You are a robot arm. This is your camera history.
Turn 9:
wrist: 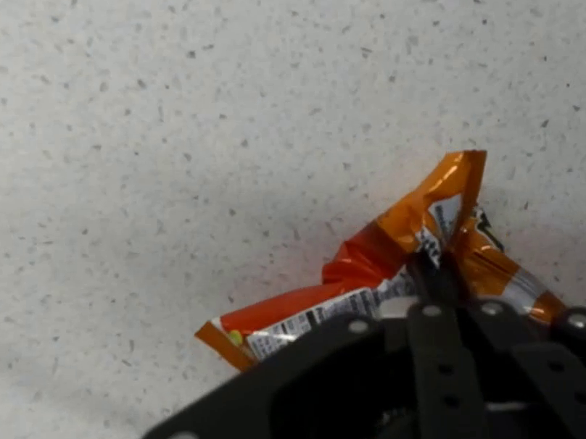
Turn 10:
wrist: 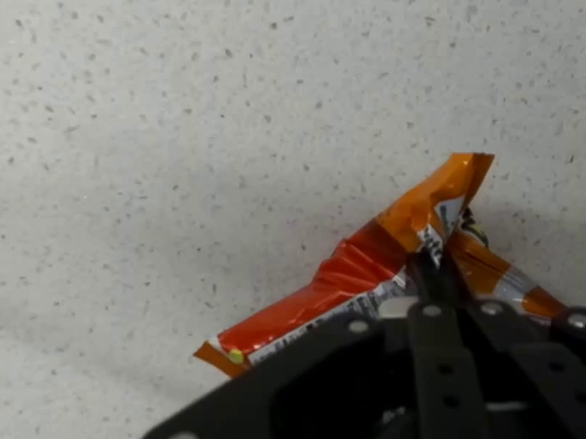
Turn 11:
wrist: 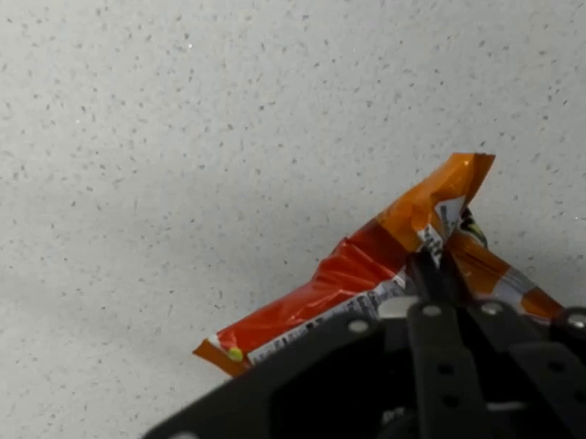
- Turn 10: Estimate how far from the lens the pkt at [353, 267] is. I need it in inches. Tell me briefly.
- Roughly 6.6 in from the viewpoint.
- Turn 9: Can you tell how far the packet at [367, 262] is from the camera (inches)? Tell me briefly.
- That's 6.6 in.
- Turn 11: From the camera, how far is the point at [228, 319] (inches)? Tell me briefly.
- Close to 13.0 in.
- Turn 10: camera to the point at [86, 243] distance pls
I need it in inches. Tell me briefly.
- Roughly 9.4 in.
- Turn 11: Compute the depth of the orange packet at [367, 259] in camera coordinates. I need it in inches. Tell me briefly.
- Estimated at 6.6 in.
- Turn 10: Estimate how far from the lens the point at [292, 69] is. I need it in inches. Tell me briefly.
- Roughly 8.0 in from the viewpoint.
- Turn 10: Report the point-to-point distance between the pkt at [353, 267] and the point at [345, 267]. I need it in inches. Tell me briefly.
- Around 0.1 in.
